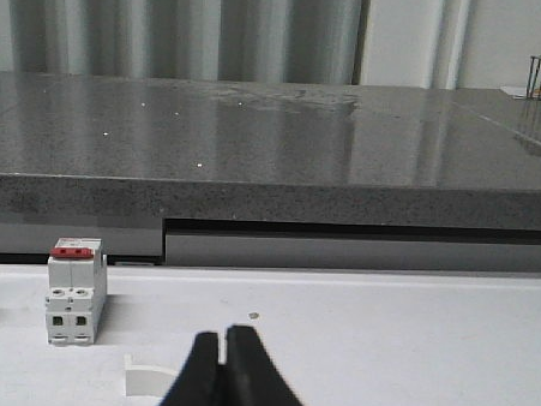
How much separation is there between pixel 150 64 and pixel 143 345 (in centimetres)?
72.6

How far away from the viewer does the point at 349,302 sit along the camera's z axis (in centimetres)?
56.0

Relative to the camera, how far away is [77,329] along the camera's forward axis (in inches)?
17.87

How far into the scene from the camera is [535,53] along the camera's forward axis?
1158mm

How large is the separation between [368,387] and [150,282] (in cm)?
23.4

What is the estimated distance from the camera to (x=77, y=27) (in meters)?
1.04

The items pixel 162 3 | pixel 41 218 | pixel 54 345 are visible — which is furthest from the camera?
pixel 162 3

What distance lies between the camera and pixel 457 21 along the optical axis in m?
1.11

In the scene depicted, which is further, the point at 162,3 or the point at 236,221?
the point at 162,3

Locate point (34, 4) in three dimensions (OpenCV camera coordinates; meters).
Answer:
(-0.421, -0.353, 1.035)

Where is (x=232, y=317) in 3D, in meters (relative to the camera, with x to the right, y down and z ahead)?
(-0.034, 0.101, 0.517)

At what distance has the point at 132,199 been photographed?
0.56m

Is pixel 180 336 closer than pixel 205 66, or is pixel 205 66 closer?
pixel 180 336

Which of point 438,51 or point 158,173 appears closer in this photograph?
point 158,173

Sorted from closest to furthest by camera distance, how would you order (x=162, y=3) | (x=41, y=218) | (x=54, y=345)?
(x=54, y=345) → (x=41, y=218) → (x=162, y=3)

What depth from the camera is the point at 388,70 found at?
114.0 cm

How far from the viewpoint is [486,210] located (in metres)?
0.59

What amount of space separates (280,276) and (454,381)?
0.652 feet

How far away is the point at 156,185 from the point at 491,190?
0.32 m

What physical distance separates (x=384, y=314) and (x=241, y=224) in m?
0.17

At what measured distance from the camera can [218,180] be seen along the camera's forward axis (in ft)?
1.83

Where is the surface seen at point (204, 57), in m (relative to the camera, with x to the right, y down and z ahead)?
(-0.121, -0.267, 1.081)

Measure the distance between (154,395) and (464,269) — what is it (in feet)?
1.22
